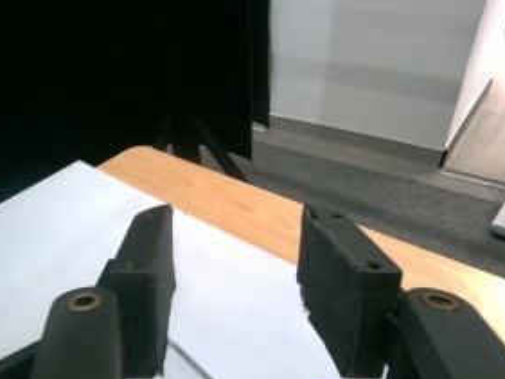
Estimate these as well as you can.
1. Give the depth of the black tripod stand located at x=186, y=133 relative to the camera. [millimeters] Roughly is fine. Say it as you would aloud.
one thousand four hundred twenty-six millimetres
